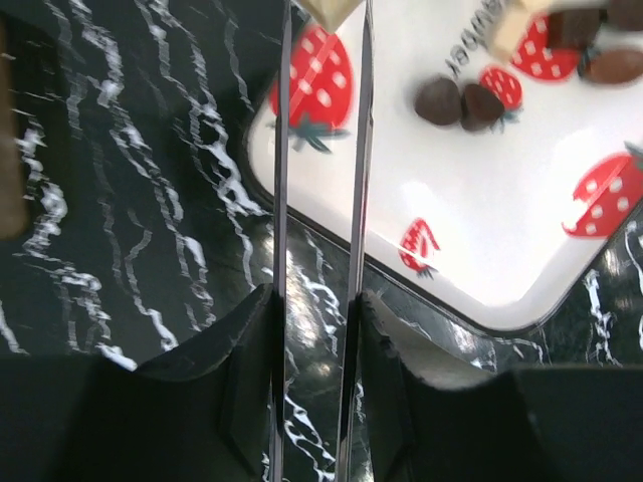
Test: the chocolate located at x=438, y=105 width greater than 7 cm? nope
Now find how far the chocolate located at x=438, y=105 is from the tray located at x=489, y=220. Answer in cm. Roughly 9.3 cm in a straight line.
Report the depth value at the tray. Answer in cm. The camera is 29.0 cm from the tray.
